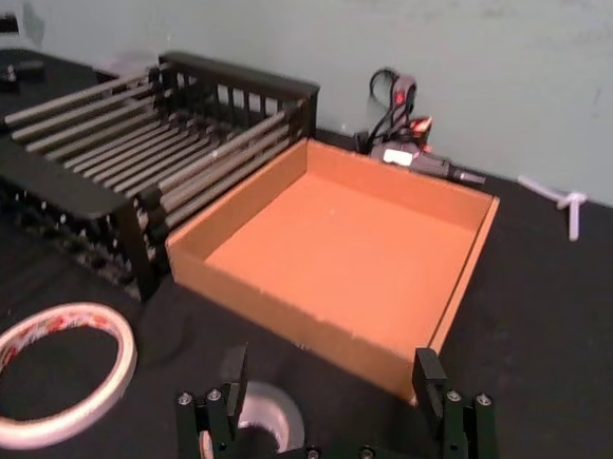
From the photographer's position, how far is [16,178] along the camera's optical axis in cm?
27.9

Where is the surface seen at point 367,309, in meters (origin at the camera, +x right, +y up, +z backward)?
(0.045, -0.060, -0.307)

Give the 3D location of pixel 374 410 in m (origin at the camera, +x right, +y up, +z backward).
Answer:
(0.041, -0.109, -0.247)

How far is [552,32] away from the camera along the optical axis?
1.221ft

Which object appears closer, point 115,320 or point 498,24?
point 115,320

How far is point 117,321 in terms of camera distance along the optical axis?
28.1 centimetres

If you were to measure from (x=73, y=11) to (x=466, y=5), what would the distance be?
0.633 m

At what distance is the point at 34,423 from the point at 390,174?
331mm

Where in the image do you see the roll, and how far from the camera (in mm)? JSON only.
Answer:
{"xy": [257, 420], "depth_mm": 238}

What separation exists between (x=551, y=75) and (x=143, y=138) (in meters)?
0.437

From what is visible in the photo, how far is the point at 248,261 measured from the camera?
1.131 feet

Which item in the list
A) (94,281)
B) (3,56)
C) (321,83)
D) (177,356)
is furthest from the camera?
(3,56)

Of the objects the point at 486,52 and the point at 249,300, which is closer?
the point at 249,300

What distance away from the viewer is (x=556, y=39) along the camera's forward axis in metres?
0.374

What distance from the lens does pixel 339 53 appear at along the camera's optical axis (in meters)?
0.492

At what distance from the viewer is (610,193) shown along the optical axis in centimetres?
41.9

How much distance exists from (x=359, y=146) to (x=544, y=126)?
19.4 centimetres

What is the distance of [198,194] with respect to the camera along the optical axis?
1.107ft
